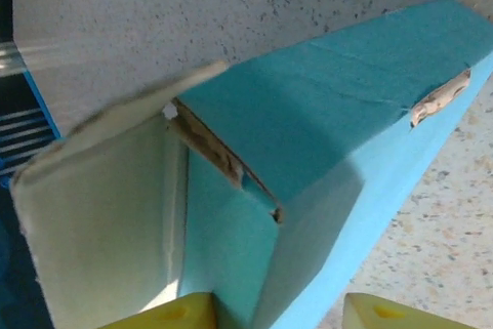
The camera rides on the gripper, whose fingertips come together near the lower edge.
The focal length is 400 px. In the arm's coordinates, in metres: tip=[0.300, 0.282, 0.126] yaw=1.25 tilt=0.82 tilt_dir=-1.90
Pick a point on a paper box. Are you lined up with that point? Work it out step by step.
Paper box: at (263, 217)
Where the gripper would land if lowered straight down: (281, 315)
Gap right in the picture ≈ 0.010 m (measured in the arm's xy plane; from this camera angle, the point appears left of the landing spot)
Gap up in the picture ≈ 0.037 m
Picture right, in the arm's axes = (cos(yaw), sin(yaw)) = (cos(1.25), sin(1.25)) = (0.315, 0.949)
Picture up, in the arm's axes = (-sin(yaw), cos(yaw)) = (-0.949, 0.315)
Move = gap right * picture right + gap up * picture up = 0.010 * (0.315, 0.949) + 0.037 * (-0.949, 0.315) = (-0.032, 0.021) m
Goal = tip + move = (0.300, 0.282) + (-0.032, 0.021) = (0.268, 0.303) m
Distance to move = sqrt((-0.032)^2 + 0.021^2) = 0.038 m
Lined up (within 0.02 m)? 0.038 >= 0.02, so no
